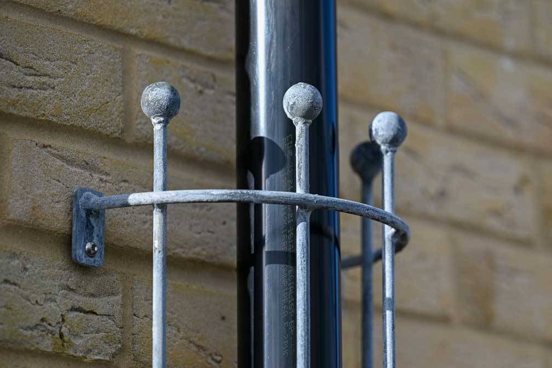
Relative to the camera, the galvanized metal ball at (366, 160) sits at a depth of 110 cm.
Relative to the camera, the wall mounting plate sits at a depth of 100 cm.
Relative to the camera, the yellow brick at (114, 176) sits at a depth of 104 cm.
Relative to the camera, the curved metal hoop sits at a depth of 93 cm.
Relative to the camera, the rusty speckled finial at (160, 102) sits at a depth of 95 cm.
